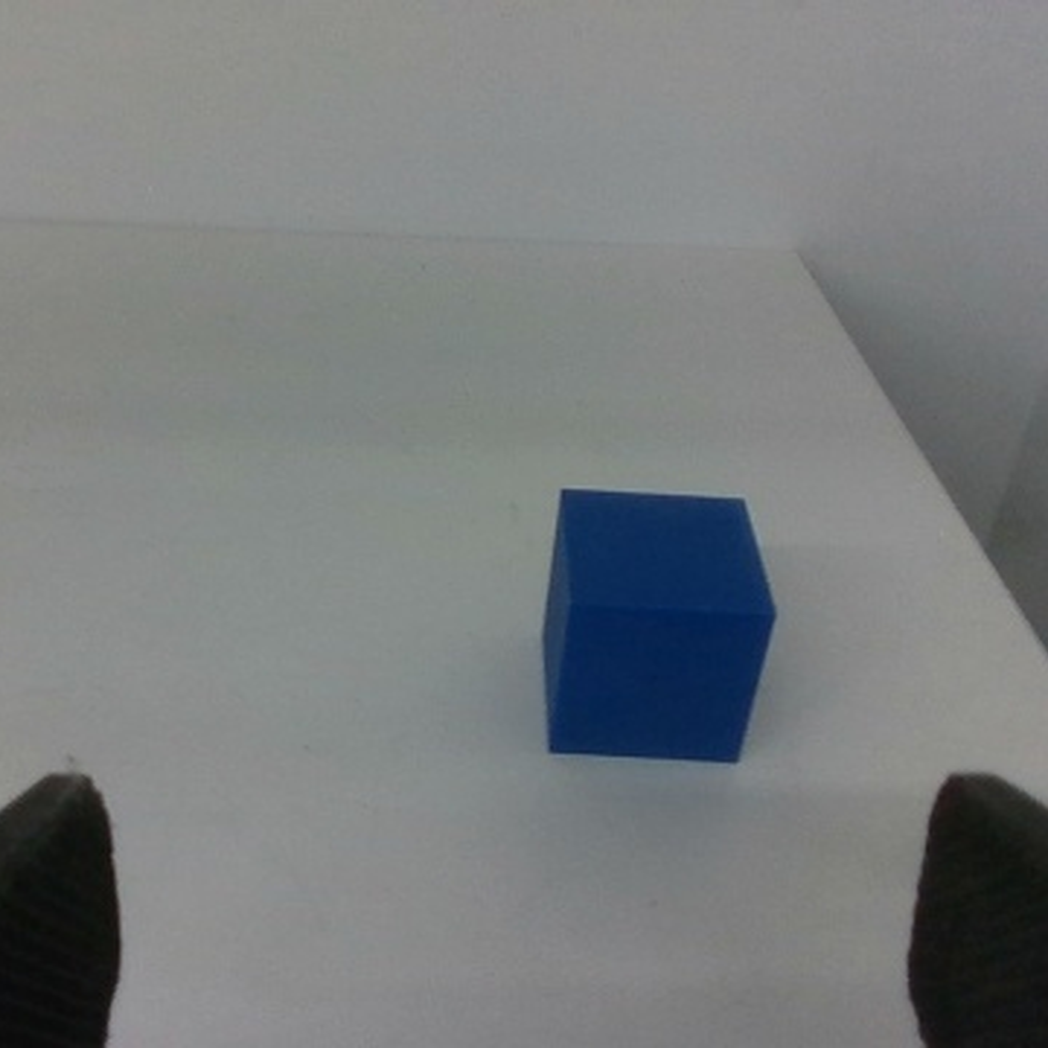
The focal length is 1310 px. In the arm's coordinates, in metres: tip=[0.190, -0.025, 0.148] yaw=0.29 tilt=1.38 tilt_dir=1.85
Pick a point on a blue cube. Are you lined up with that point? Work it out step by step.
Blue cube: at (659, 601)
Where the gripper would land if lowered vertically: below the picture
Offset right in the picture ≈ 0.048 m
Offset up in the picture ≈ 0.168 m
Picture right, in the arm's axes = (cos(yaw), sin(yaw)) = (cos(0.29), sin(0.29)) = (0.958, 0.286)
Picture up, in the arm's axes = (-sin(yaw), cos(yaw)) = (-0.286, 0.958)
Move = offset right × picture right + offset up × picture up = 0.048 × (0.958, 0.286) + 0.168 × (-0.286, 0.958) = (-0.002, 0.175) m
New position = tip + move = (0.190, -0.025) + (-0.002, 0.175) = (0.188, 0.150) m
Length of the move = √((-0.002)² + 0.175²) = 0.175 m
Lined up (within 0.02 m)? 0.175 ≥ 0.02, so no
